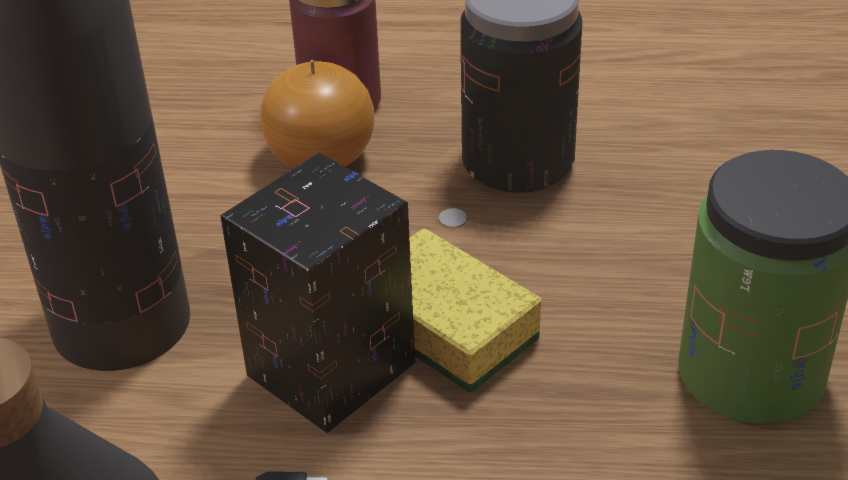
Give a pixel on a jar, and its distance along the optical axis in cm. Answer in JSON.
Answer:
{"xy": [766, 286], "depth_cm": 69.2}

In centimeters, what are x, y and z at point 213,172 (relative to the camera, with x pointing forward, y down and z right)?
(96.2, -4.9, -15.3)

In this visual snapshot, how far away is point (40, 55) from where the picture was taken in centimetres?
66.6

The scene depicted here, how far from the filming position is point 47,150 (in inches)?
27.70

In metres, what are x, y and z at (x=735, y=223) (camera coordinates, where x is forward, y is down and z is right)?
(0.686, -0.009, 0.161)

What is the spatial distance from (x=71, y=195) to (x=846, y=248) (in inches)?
16.35

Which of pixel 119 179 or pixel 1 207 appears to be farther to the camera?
pixel 1 207

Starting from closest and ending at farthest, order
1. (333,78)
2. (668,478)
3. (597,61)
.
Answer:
(668,478) < (333,78) < (597,61)

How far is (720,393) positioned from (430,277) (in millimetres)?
188

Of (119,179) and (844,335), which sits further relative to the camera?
(844,335)

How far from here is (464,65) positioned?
891 mm

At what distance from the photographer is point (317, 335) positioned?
0.72 meters

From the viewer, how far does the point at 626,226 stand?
903mm

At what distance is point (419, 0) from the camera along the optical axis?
44.87 inches

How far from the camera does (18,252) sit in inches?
35.45

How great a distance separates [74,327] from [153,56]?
355mm

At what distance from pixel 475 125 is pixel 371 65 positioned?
0.381 feet

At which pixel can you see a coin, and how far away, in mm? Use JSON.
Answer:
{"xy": [452, 218], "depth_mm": 912}

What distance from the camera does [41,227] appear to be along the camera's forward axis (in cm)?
74.3
